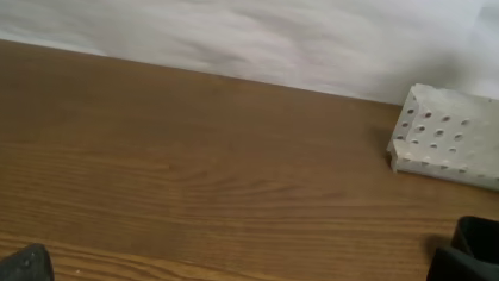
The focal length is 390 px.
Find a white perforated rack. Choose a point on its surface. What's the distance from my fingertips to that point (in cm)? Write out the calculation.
Where the fingertips would meet: pixel (237, 270), depth ≈ 9.6 cm
White perforated rack: pixel (487, 143), depth ≈ 45.0 cm
Forward = object depth - fingertip depth = 45.0 - 9.6 = 35.4 cm
Right of the fingertips ≈ 29.5 cm
Down from the fingertips ≈ -1.7 cm
Straight-line distance = sqrt(forward^2 + right^2 + down^2) = sqrt(35.4^2 + 29.5^2 + (-1.7)^2) = 46.1 cm
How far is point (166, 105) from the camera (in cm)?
52.5
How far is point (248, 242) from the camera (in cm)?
33.5
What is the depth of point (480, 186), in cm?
46.4
